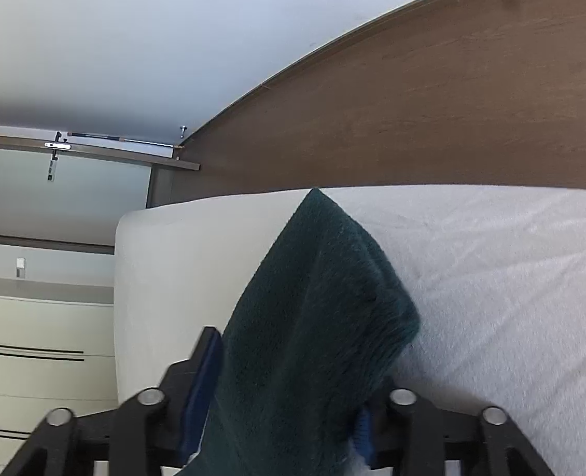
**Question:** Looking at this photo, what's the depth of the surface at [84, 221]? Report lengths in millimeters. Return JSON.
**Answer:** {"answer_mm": 3069}

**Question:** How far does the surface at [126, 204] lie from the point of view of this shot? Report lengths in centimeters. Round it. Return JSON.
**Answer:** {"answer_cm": 335}

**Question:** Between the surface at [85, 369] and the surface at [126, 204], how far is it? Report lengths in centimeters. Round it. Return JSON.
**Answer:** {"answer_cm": 192}

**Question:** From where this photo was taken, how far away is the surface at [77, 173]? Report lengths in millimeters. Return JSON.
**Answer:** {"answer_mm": 3050}

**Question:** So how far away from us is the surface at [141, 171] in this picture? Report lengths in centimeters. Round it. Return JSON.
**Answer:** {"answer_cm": 348}

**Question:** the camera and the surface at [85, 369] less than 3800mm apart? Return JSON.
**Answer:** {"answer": true}

